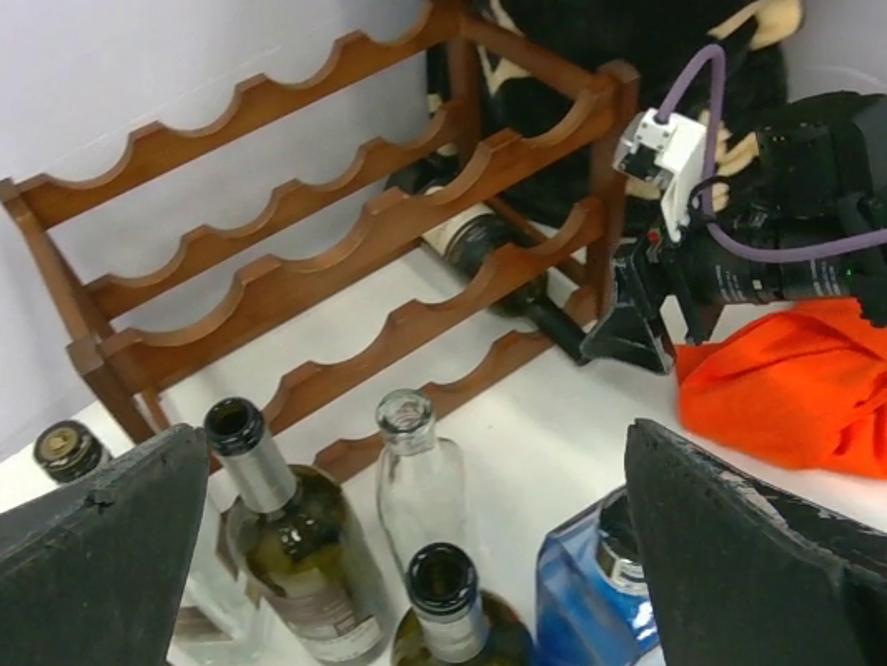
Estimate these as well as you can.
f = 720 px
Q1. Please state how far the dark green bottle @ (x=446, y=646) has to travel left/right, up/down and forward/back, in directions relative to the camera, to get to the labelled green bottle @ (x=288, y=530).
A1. left by 8.4 centimetres, up by 2.8 centimetres, forward by 8.8 centimetres

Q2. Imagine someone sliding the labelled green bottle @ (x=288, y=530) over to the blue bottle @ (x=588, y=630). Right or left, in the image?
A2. right

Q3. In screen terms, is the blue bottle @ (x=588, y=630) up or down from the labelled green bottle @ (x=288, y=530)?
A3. down

